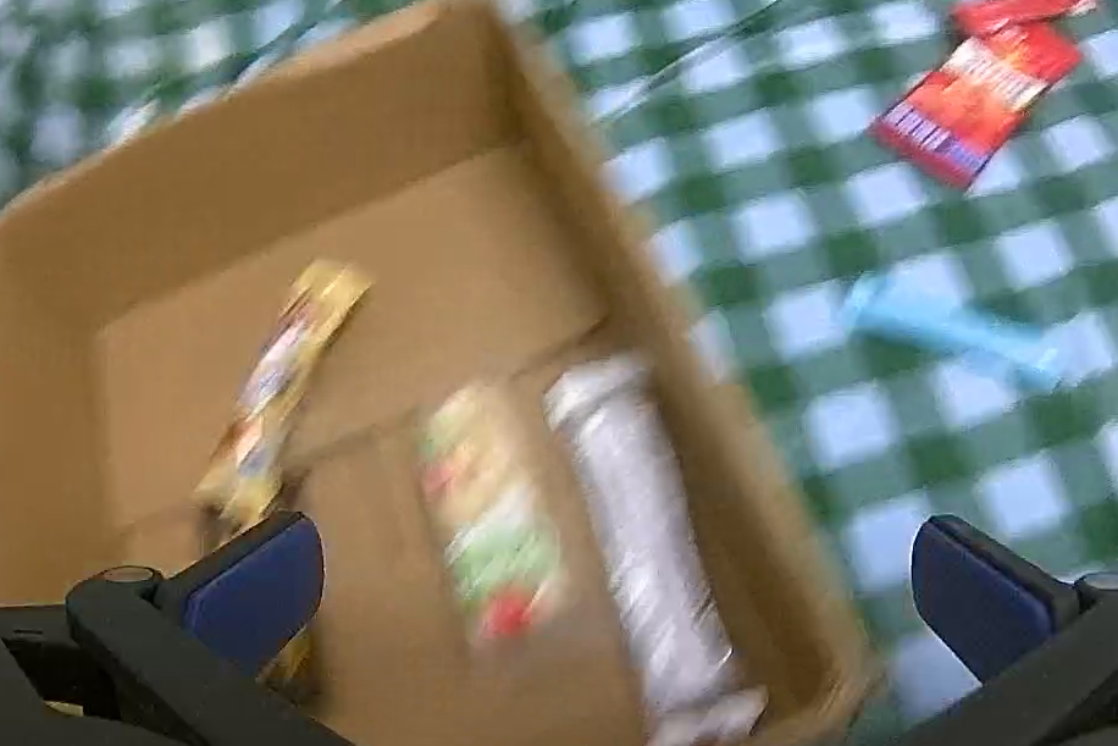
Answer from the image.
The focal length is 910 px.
Suppose the silver packet seen at (651, 537) was accidentally set down in the yellow bar's spot. To return it, should it go left or right in this view?

right

Which half of the photo should I crop off to remove the light blue wrapper, left or right?

right

If the silver packet seen at (651, 537) tows the yellow bar behind it, which way is the pair heading in the image, left or right?

right

Within the frame, could more equal-width items be lined up side by side to the right of the light blue wrapper than to its left?

no

Which is nearer to bumping into the top border of the picture: the light blue wrapper or the silver packet seen at (651, 537)?

the light blue wrapper

